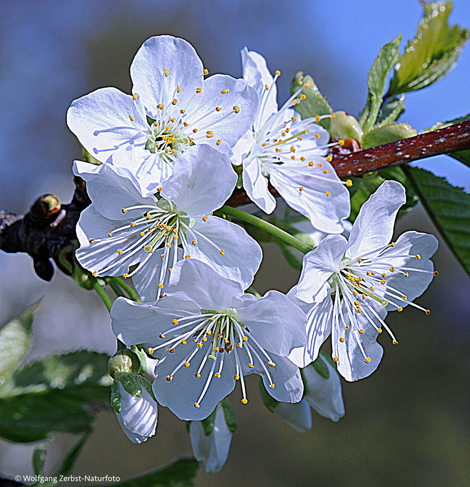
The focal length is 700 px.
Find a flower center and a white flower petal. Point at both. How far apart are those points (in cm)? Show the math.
Flower center: at (215, 346), depth ≈ 9.7 cm
White flower petal: at (148, 318), depth ≈ 9.2 cm
Gap across the image ≈ 1.0 cm
Depth gap = 9.7 − 9.2 = 0.5 cm
Total distance = √(gap across the image² + depth gap²) = √(1.0² + 0.5²) = 1.1 cm
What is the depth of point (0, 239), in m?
0.11
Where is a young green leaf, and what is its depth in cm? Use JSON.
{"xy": [378, 81], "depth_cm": 11.2}
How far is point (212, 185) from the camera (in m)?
0.09
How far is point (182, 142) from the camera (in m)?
0.10
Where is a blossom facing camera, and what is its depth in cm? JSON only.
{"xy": [362, 284], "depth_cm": 10.7}
